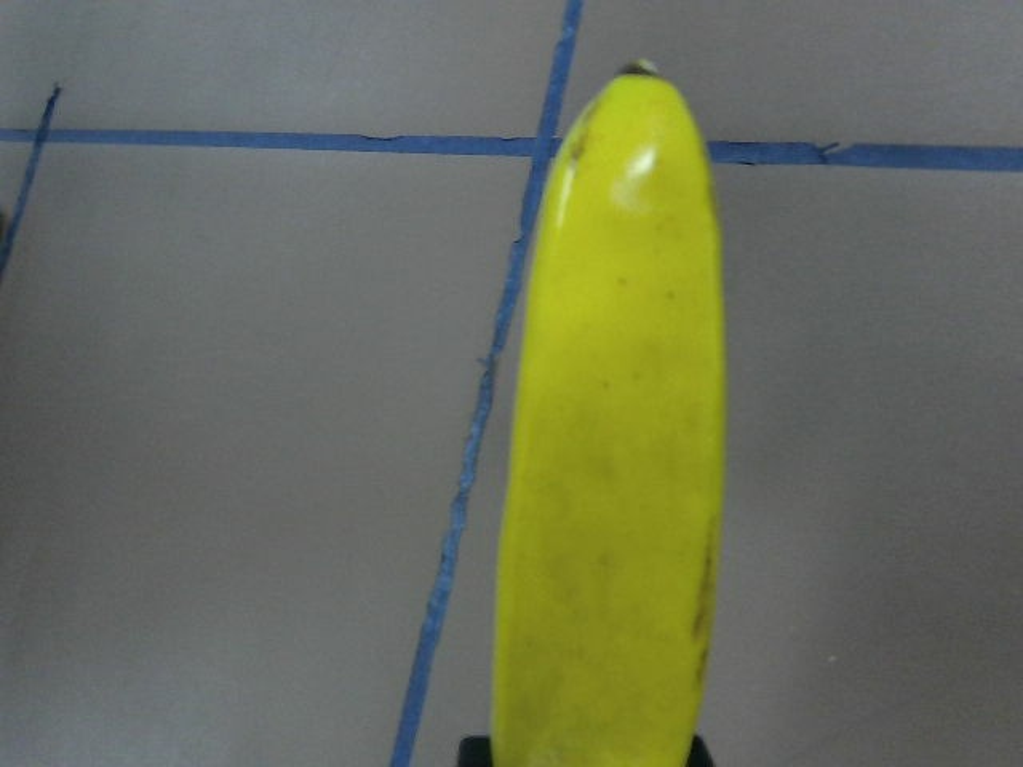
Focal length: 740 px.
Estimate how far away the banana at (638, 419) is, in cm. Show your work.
True size ~ 3.2 cm
Edge pixels: (515, 410), (722, 426)
Size in the image = sqrt((722 - 515)**2 + (426 - 410)**2) = 208 px
Depth = focal length * true size / size in the image = 740 * 3.2 / 208 = 11.4 cm
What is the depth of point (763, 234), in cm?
31.2
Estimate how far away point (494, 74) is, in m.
0.38
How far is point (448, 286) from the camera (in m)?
0.37
